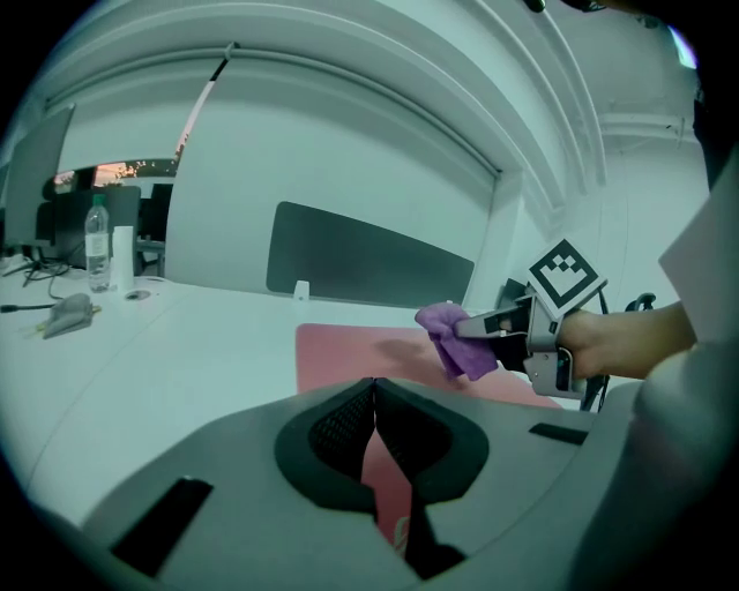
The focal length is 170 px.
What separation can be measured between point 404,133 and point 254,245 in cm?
87.1

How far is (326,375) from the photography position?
22.3cm

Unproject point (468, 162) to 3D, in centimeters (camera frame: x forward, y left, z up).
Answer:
(86.5, -61.6, 84.2)

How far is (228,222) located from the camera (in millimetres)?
524

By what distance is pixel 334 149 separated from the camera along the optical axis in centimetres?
59.3

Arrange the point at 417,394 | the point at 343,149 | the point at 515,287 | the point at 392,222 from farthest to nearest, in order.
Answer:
1. the point at 515,287
2. the point at 392,222
3. the point at 343,149
4. the point at 417,394

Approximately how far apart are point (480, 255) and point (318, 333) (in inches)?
48.80

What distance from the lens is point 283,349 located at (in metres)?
0.253

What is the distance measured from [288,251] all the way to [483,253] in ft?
4.040

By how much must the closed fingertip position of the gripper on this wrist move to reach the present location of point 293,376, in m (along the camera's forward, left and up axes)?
(0.096, 0.109, -0.055)

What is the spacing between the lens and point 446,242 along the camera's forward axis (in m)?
0.968

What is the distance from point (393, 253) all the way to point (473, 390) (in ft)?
1.391

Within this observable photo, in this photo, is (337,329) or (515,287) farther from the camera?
(515,287)

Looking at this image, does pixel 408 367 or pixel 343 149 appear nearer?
pixel 408 367

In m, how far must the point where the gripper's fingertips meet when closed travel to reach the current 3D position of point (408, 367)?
0.199

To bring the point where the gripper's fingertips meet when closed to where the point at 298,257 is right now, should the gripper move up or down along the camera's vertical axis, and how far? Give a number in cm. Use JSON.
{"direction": "up", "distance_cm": 14.8}

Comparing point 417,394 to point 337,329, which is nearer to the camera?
point 417,394

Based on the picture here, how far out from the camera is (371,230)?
1.587 feet

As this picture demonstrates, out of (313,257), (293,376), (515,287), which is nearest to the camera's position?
(293,376)

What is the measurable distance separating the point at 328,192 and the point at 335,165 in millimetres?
121

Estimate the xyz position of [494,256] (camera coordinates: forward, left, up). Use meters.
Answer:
(1.026, -0.837, 0.256)

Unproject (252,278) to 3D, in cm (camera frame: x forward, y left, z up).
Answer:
(62.4, 47.9, 6.4)

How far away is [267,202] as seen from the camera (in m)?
0.565

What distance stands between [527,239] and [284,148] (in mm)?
1644

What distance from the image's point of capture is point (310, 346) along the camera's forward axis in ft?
0.908

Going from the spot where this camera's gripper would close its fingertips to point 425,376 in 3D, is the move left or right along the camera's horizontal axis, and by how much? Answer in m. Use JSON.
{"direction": "right", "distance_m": 0.083}

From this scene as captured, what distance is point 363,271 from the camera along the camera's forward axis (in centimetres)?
51.7
